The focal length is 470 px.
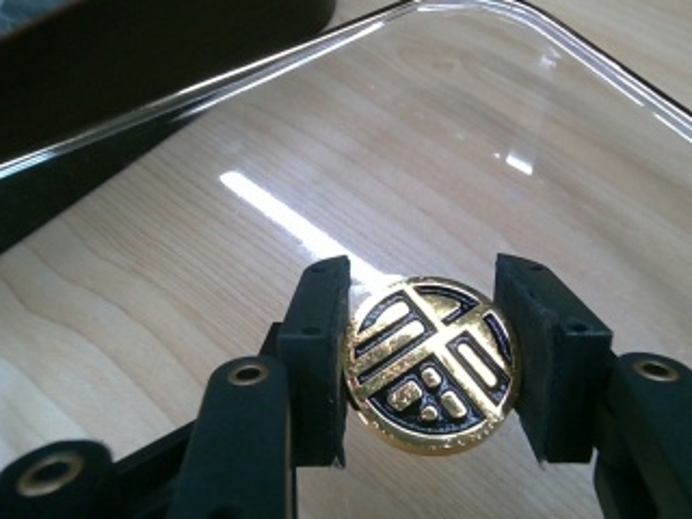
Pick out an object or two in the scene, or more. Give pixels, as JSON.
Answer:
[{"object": "clear lid", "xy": [617, 217]}]

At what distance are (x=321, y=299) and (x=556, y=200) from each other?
5.24 inches

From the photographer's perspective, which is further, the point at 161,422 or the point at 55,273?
the point at 55,273

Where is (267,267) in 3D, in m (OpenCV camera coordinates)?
(-0.028, 0.003, 0.172)

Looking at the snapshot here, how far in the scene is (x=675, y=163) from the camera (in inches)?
7.32

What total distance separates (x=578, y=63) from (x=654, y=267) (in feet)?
0.361

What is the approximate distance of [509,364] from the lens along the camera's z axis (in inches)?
3.22

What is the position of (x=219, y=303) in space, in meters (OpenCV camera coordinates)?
(-0.043, 0.015, 0.166)

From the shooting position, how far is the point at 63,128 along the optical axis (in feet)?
0.549

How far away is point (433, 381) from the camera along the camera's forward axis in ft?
0.267

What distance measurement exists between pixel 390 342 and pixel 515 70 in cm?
18.2

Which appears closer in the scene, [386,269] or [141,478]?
[141,478]

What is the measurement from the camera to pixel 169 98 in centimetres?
19.1

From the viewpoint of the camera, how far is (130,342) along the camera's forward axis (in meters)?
0.160

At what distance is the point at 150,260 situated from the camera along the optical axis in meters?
0.175

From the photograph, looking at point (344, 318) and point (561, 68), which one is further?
point (561, 68)

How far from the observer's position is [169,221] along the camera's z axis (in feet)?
0.599

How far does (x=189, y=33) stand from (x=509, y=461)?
186mm
